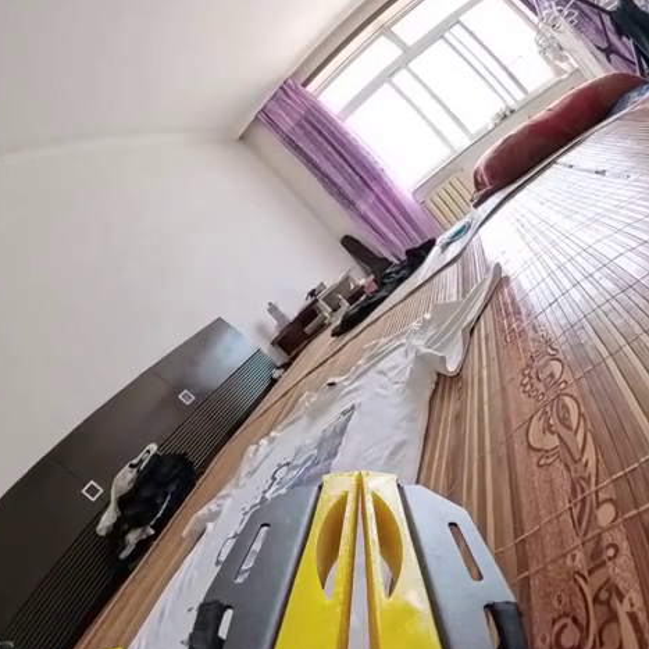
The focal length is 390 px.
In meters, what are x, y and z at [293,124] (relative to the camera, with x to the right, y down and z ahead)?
(-0.399, -2.434, 4.547)

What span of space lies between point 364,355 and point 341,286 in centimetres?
236.4

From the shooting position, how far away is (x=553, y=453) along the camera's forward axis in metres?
0.18

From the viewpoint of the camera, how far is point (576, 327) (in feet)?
0.82

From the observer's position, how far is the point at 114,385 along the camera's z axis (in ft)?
6.69

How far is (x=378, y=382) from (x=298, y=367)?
119.1 cm

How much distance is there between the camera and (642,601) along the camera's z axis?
7.8 cm

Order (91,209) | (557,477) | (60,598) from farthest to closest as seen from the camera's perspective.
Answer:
(91,209) > (60,598) > (557,477)

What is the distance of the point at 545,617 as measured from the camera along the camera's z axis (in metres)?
0.11

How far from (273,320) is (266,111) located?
2964 millimetres

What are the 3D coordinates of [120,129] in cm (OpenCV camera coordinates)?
(-189.8, -190.9, 329.0)

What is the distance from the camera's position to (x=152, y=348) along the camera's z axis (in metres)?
2.36

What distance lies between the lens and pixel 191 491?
1.34 meters

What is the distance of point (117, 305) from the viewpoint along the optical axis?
7.854ft

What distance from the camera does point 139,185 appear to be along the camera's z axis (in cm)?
321.8

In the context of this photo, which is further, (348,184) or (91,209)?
(348,184)

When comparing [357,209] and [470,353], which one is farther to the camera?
[357,209]

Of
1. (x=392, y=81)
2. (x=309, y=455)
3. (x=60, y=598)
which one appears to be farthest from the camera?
(x=392, y=81)

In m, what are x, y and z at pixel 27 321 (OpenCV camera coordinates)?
(-1.699, -0.120, 1.921)

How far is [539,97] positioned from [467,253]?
13.359ft

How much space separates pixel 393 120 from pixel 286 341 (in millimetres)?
3015

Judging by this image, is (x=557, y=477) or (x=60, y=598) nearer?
(x=557, y=477)

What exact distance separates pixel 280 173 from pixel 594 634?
528.9cm
